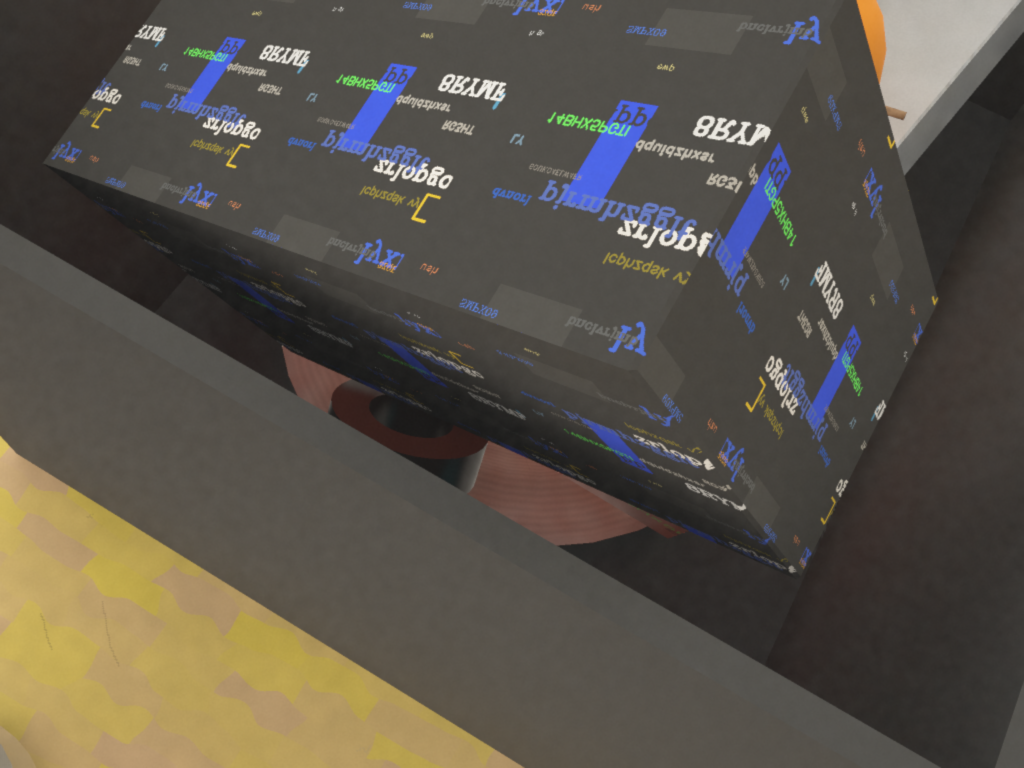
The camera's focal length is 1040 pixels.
Estimate the camera's range to point (410, 97). Use centimeters. Just the number.

19.3

What's the distance to the box at (548, 226) from the camera position? Use centimeters. Just the number.

16.2

Report the depth value at point (195, 71). Use centimeters. Just the number.

23.4

